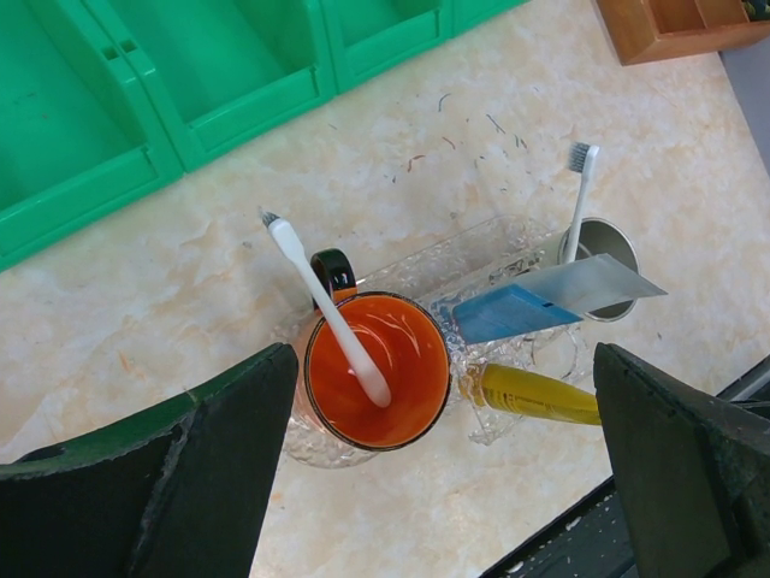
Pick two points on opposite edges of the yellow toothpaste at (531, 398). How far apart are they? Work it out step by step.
True size ≈ 2.4 cm
Opposite edges: (528, 416), (537, 374)
Size in the image = √((537 - 528)² + (416 - 374)²) = 43 px
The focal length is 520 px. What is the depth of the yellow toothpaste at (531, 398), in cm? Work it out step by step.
Depth = focal length × true size / size in the image = 520 × 2.4 / 43 = 29.0 cm
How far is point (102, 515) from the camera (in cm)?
6.5
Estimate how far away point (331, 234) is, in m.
0.387
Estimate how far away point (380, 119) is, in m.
0.421
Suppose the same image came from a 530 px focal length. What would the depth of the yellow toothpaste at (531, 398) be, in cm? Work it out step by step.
Depth = focal length × true size / size in the image = 530 × 2.4 / 43 = 29.6 cm
